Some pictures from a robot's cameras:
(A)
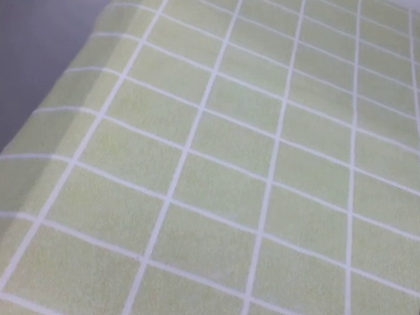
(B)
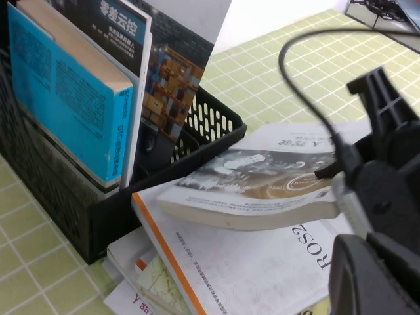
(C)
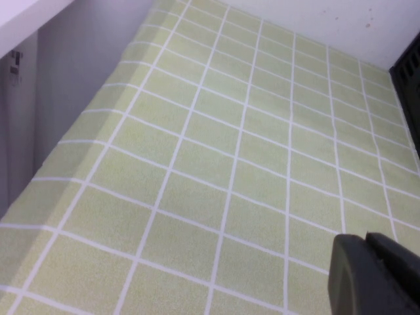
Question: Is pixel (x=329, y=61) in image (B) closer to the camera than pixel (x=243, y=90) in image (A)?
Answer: no

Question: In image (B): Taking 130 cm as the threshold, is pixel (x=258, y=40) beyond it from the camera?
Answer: no

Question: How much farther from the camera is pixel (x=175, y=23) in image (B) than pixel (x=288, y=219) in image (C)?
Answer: 13.7 cm

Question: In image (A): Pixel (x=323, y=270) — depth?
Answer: approximately 29.1 cm

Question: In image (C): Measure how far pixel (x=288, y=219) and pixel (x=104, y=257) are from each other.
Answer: approximately 13.8 cm

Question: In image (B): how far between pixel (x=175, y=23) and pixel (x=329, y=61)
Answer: approximately 53.2 cm

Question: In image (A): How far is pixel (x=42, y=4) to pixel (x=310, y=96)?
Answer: approximately 33.0 cm

